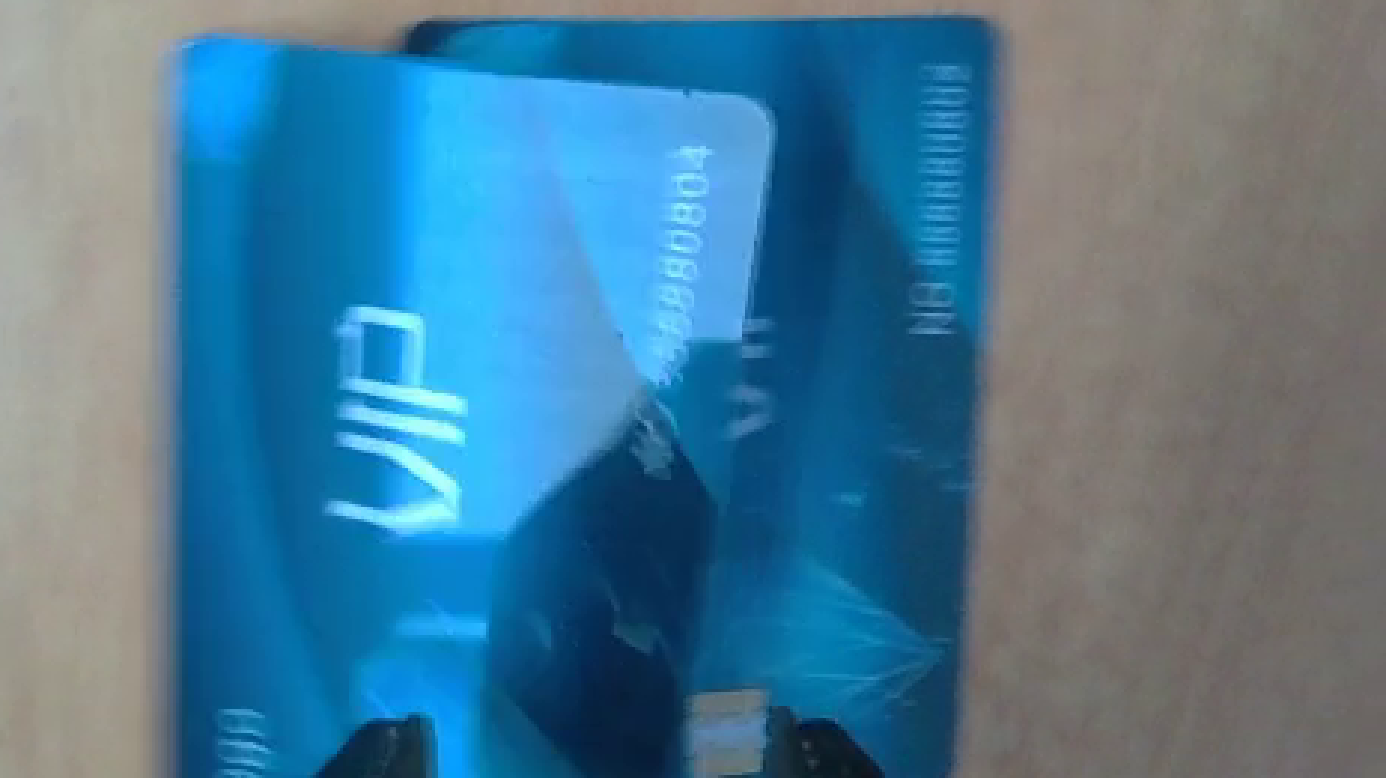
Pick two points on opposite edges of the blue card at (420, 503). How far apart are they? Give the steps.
Actual size ~ 5.4 cm
Edge pixels: (178, 476), (714, 536)
Size in pixels = sqrt((714 - 178)**2 + (536 - 476)**2) = 539 px
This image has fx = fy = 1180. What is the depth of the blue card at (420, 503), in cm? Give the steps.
Depth = focal length * actual size / size in pixels = 1180 * 5.4 / 539 = 11.8 cm
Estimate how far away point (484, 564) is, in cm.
12.0
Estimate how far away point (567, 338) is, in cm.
11.5
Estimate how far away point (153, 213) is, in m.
0.108
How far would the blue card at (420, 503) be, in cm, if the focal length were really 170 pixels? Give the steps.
Depth = focal length * actual size / size in pixels = 170 * 5.4 / 539 = 1.7 cm
